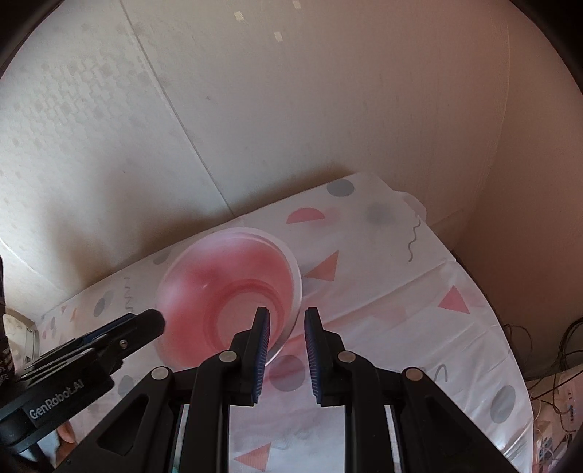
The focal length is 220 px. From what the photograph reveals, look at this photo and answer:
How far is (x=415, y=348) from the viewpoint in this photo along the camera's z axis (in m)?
0.126

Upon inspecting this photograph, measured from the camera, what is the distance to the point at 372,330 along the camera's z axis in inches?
5.66

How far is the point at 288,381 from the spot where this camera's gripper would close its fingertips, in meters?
0.054

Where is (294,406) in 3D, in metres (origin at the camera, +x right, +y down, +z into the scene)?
(0.005, 0.105, 0.128)

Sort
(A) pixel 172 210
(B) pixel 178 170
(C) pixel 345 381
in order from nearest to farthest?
(C) pixel 345 381 < (B) pixel 178 170 < (A) pixel 172 210

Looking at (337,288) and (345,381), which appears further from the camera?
(337,288)

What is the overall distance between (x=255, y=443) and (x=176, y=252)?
22.2 centimetres

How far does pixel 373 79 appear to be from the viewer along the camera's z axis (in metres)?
0.203

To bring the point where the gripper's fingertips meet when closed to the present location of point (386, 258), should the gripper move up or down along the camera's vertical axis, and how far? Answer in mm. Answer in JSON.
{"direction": "up", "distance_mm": 33}

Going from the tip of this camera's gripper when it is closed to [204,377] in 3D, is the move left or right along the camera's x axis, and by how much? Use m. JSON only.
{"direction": "left", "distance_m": 0.029}

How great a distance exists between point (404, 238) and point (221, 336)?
17.8 cm

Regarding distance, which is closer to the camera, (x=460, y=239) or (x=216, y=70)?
(x=216, y=70)

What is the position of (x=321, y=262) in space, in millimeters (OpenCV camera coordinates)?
(29, 7, 187)

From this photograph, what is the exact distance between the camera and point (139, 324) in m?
0.107

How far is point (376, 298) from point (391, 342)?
0.118 feet

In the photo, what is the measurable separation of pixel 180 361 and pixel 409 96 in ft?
1.323

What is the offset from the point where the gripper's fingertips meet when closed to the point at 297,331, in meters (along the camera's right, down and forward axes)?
(0.007, 0.021, 0.030)

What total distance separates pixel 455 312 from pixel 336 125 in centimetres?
24.6

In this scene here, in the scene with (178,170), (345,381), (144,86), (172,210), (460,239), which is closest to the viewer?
(345,381)

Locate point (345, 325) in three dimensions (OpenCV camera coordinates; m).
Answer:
(0.042, 0.051, 0.152)

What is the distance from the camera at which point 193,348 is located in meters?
0.150

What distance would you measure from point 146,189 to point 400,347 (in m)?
0.303

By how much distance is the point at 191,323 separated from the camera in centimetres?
16.4

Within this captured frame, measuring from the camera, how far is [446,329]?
4.89 inches

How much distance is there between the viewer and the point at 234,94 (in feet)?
0.609

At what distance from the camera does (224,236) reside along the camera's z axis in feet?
0.541

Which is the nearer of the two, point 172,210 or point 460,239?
point 172,210
